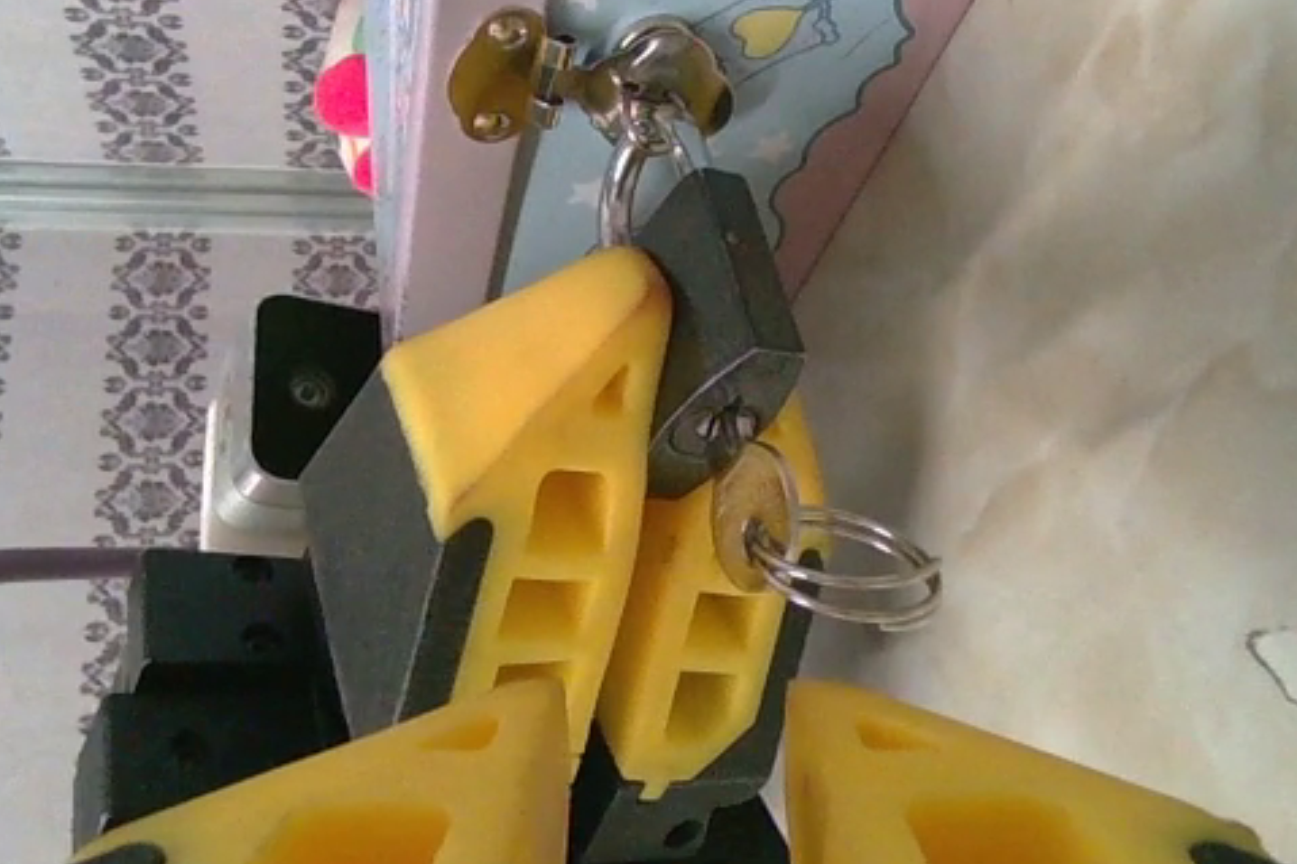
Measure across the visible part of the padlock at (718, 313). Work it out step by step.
Physical span ≈ 3.5 cm
Edges: (711, 168), (727, 460)
Span in pixels = √((727 − 711)² + (460 − 168)²) = 292 px
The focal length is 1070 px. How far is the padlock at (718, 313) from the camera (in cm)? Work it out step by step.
Distance = focal length × physical span / span in pixels = 1070 × 3.5 / 292 = 12.8 cm
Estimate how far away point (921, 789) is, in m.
0.071
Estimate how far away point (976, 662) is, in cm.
14.9
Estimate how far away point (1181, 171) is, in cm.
11.3
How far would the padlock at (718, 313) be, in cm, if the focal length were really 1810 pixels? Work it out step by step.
Distance = focal length × physical span / span in pixels = 1810 × 3.5 / 292 = 21.7 cm
